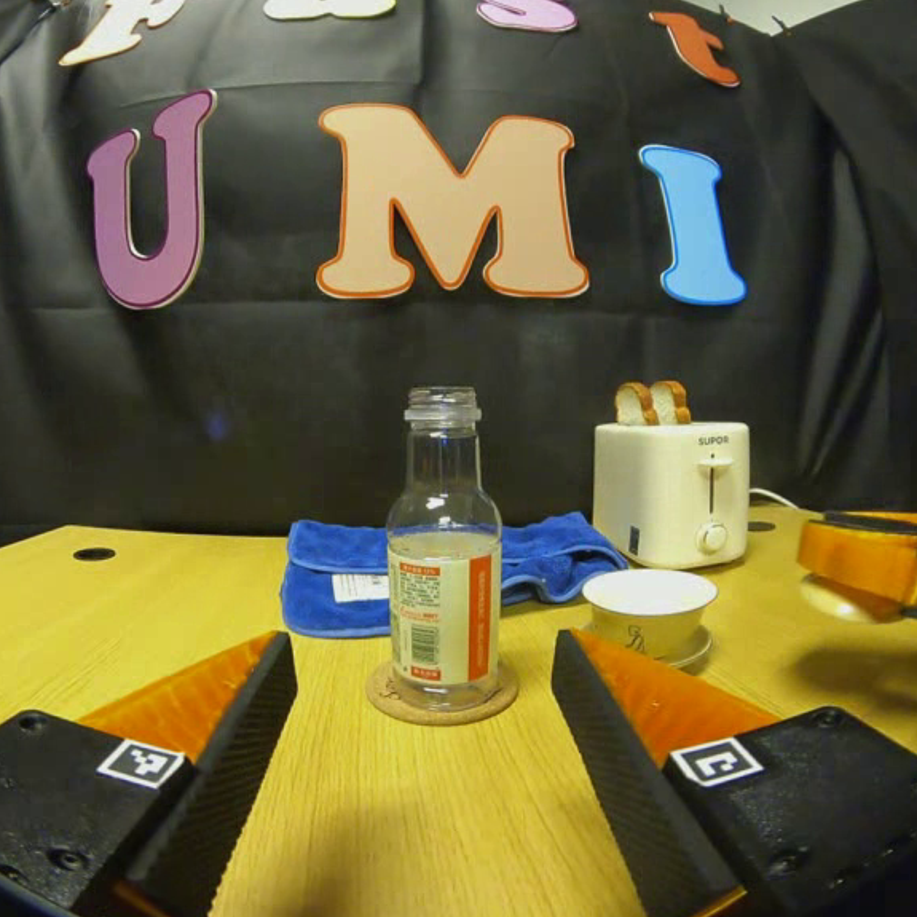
[request] To centre the white toaster at [670, 514] in the next shot, should the wrist yaw right or left?
[reply] Right
[request] If the cup at [649, 602] were shoved to the left across the picture, would it head toward the middle or the edge?
[reply] The middle
[request] If a scanner swept across the photo starting from its left edge, which would it reach first, the bottle at [444, 525] or the white toaster at [670, 514]?
[reply] The bottle
[request] Which way would a fan aimed from the cup at [649, 602] at the bottle at [444, 525] push the air, left or right as seen by the camera?
[reply] Left
